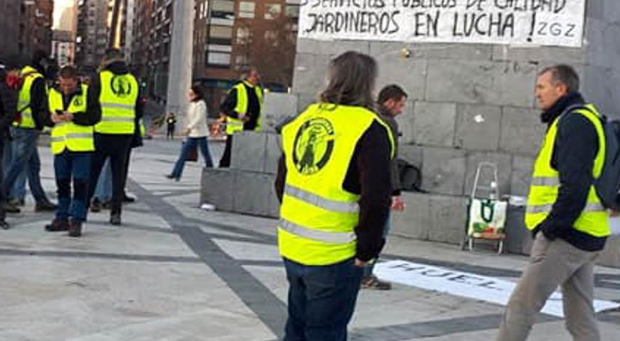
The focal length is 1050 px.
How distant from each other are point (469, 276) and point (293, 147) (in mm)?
5252

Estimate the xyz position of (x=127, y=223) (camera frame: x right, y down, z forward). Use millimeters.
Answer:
(-2011, 581, 11455)

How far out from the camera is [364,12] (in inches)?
501

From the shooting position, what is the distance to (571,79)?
553cm

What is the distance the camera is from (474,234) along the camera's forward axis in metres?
11.1

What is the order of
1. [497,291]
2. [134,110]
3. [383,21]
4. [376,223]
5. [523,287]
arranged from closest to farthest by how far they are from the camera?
[376,223]
[523,287]
[497,291]
[134,110]
[383,21]

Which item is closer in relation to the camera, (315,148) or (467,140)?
(315,148)

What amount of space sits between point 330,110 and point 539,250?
5.29 feet

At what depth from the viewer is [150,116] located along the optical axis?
2070 inches

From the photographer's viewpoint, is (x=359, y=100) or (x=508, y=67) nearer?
(x=359, y=100)

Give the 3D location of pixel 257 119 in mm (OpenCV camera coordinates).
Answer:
(-714, -678, 14175)

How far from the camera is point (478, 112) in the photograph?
11916 millimetres

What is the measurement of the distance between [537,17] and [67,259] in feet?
19.1

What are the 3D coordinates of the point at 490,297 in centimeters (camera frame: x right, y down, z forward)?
(141, 101, 853)

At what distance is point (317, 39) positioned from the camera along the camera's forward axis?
13042 mm

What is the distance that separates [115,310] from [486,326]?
2.56m

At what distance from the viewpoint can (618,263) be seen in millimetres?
11044

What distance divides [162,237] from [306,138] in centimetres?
625

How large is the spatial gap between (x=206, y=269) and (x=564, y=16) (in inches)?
200

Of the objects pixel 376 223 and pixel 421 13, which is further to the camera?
pixel 421 13

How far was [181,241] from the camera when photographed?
10.3 m

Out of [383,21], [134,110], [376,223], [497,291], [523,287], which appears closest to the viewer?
[376,223]

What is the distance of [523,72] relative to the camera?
1167 cm
